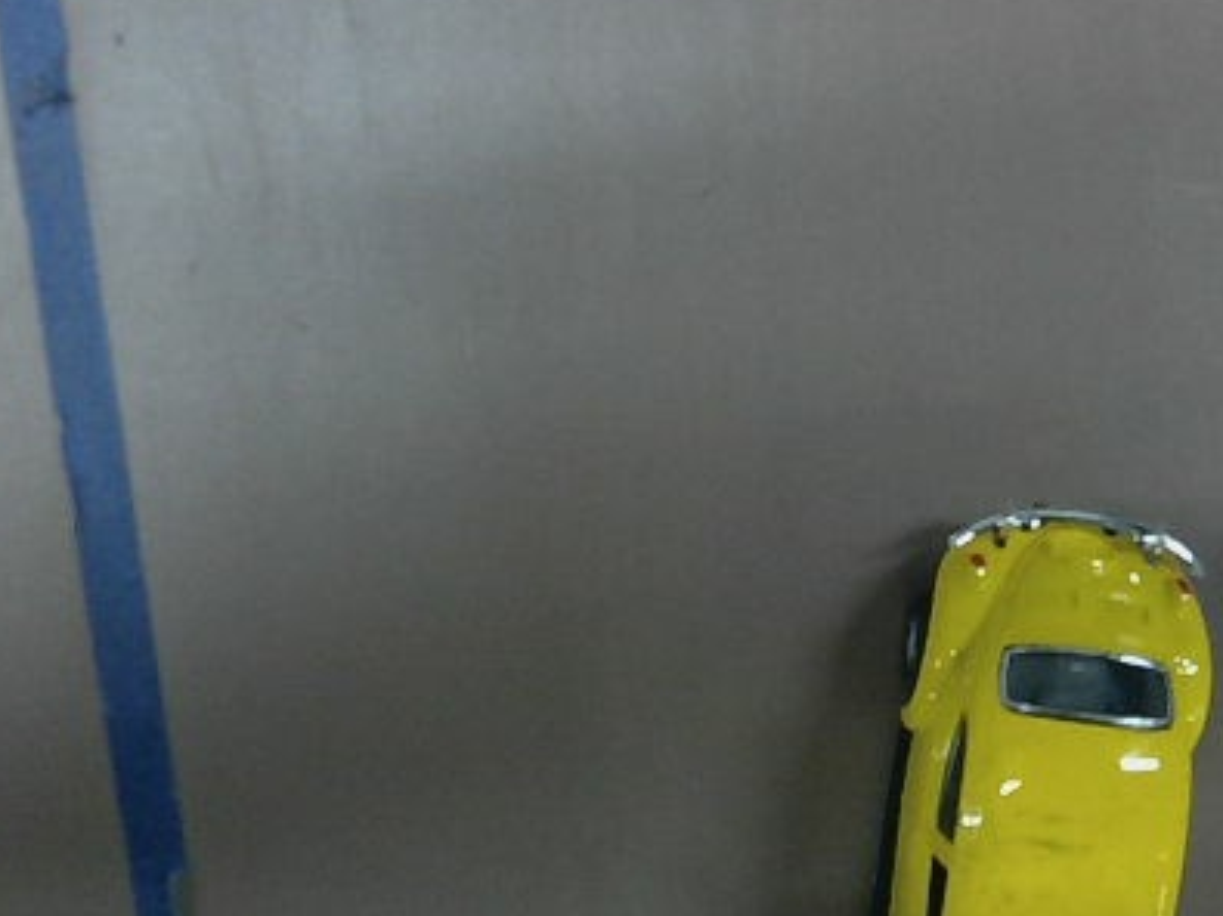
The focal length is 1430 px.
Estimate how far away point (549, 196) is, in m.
0.219
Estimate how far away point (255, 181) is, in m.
0.216
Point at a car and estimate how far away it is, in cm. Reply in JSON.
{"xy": [1060, 669], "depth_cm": 20.2}
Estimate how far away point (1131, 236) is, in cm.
22.4
